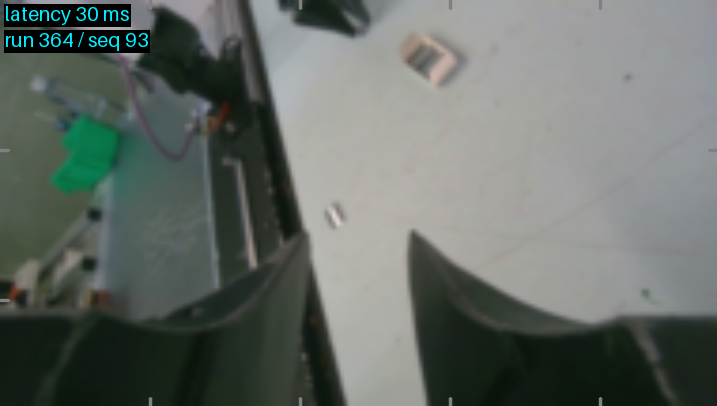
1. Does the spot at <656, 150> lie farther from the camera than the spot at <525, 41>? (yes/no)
no
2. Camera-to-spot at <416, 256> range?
129 millimetres
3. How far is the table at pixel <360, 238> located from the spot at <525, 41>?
238 millimetres
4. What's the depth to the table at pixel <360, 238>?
370 millimetres
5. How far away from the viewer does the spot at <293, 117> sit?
494 millimetres
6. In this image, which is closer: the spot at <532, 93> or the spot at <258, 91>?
the spot at <532, 93>
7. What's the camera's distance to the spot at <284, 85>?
529 millimetres
